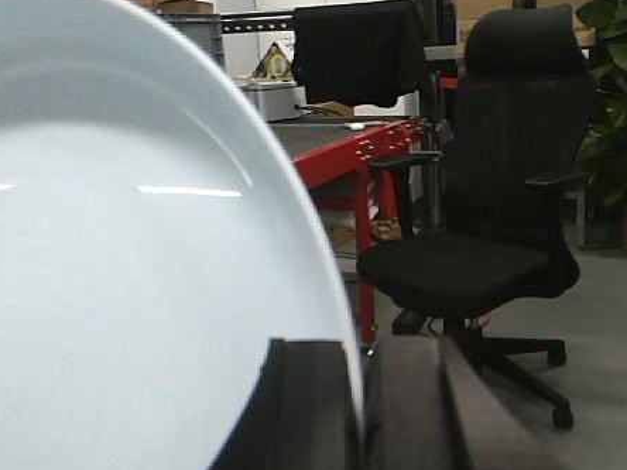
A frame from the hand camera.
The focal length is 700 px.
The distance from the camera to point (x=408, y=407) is 97 mm.
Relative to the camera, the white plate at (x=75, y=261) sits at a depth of 178 mm.
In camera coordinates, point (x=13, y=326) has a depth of 182 mm.
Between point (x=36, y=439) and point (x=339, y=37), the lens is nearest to point (x=36, y=439).
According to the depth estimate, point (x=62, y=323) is 178 mm from the camera.
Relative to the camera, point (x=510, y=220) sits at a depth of 2094 mm.
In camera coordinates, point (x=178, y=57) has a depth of 157 mm.
